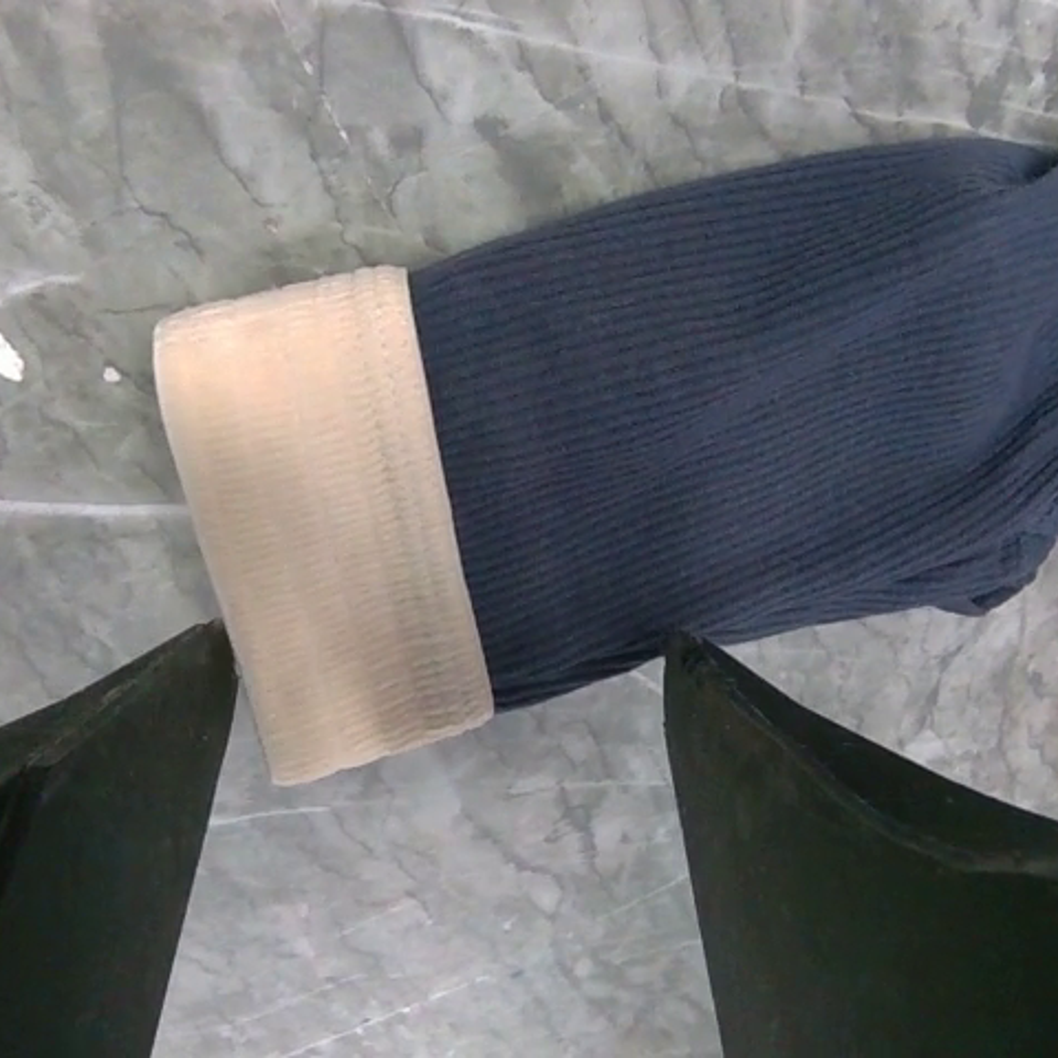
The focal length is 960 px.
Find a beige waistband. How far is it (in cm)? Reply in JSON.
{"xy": [287, 364], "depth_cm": 12.7}
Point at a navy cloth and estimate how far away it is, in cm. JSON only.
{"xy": [807, 375], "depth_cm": 14.1}
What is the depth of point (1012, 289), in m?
0.142
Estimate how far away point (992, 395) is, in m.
0.149
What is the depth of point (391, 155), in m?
0.135
